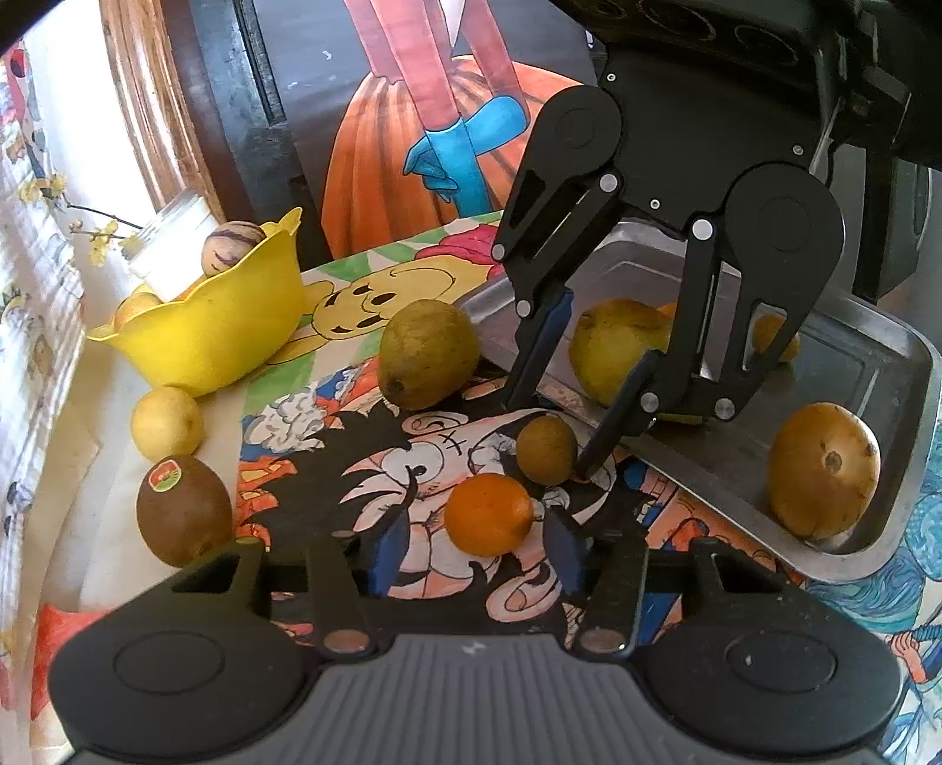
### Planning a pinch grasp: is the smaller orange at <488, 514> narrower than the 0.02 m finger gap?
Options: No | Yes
No

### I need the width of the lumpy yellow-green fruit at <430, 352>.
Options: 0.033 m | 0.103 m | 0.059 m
0.059 m

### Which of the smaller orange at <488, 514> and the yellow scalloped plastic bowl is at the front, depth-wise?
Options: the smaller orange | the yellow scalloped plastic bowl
the smaller orange

